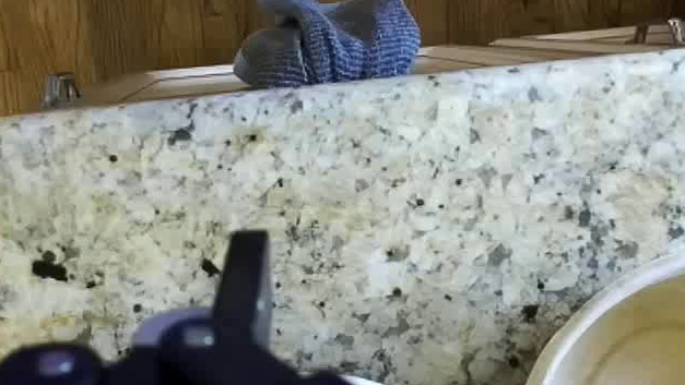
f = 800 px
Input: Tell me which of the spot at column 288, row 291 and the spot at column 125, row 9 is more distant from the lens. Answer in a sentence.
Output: The more distant is the spot at column 125, row 9.
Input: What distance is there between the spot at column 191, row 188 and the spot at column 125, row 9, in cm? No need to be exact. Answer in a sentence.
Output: That's roughly 103 cm.
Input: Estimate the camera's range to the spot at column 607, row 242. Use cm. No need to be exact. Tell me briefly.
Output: 42 cm, roughly.
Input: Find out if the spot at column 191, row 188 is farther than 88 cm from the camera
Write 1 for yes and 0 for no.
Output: 0
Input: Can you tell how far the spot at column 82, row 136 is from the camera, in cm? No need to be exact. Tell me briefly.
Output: Roughly 38 cm from the viewpoint.
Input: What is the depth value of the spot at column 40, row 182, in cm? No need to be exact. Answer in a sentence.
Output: That's 39 cm.
